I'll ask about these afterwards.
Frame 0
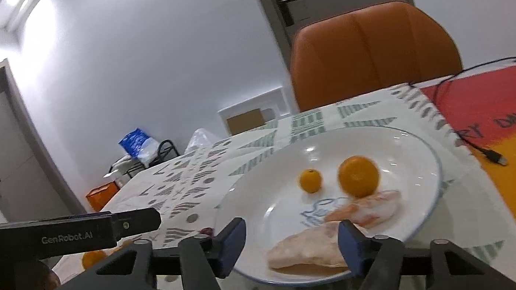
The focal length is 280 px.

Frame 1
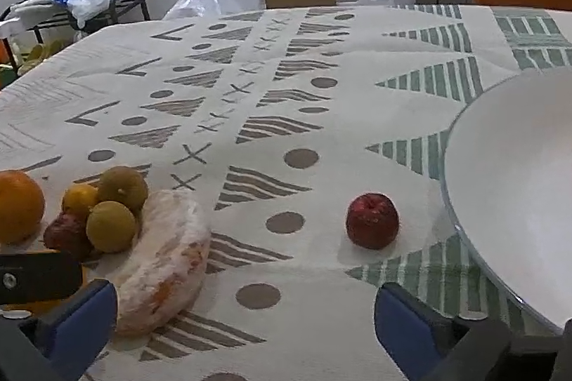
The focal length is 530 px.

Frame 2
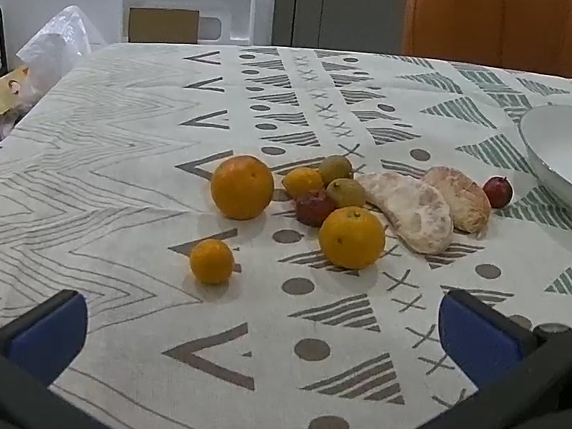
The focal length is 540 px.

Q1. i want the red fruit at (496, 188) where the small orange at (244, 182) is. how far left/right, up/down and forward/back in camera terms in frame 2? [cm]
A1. left by 19.0 / up by 0.7 / back by 4.1

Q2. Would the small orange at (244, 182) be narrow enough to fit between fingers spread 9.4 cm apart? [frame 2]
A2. yes

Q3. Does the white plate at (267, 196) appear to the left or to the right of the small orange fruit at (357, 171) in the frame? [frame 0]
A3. left

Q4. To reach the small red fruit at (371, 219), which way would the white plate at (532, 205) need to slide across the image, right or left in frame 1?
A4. left

